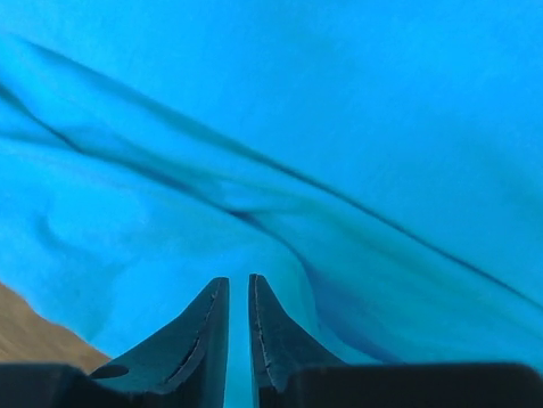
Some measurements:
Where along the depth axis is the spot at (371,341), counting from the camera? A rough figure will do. Estimated at 18cm.
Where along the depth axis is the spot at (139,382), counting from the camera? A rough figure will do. Estimated at 7cm.
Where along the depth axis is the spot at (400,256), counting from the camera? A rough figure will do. Estimated at 17cm.
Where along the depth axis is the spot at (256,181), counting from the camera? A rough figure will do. Estimated at 17cm.
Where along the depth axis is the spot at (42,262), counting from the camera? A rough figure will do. Estimated at 18cm.
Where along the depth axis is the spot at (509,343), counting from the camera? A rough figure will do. Estimated at 17cm.
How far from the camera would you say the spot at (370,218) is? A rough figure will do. 16cm or so.
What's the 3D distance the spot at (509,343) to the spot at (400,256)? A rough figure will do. Somewhere around 5cm.
